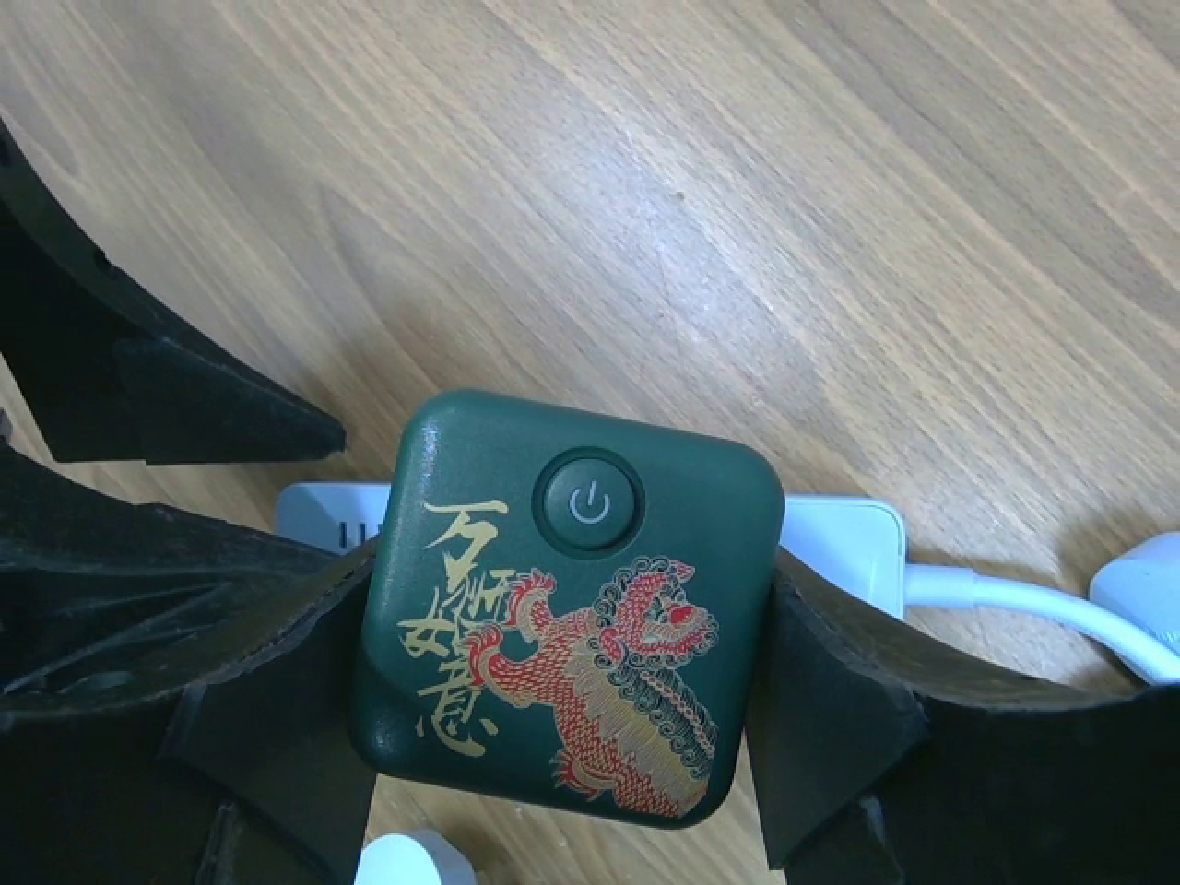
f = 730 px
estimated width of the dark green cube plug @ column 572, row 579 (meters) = 0.06
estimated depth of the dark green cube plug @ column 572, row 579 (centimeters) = 10
